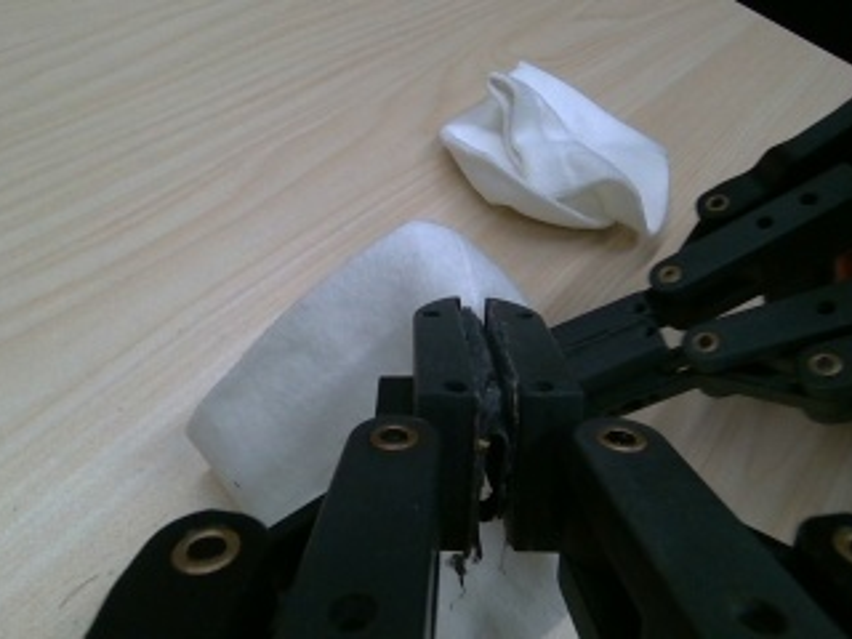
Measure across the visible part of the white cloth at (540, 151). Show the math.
True size ≈ 9.2 cm
Edge pixels: (473, 107), (658, 228)
Size in pixels = √((658 − 473)² + (228 − 107)²) = 221 px
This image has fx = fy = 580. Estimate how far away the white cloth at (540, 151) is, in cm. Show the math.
Depth = focal length × true size ÷ size in pixels = 580 × 9.2 ÷ 221 = 24.1 cm
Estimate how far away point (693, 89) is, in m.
0.320
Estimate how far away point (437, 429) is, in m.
0.076
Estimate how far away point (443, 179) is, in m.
0.237
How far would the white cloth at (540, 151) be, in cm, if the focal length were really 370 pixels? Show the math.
Depth = focal length × true size ÷ size in pixels = 370 × 9.2 ÷ 221 = 15.4 cm
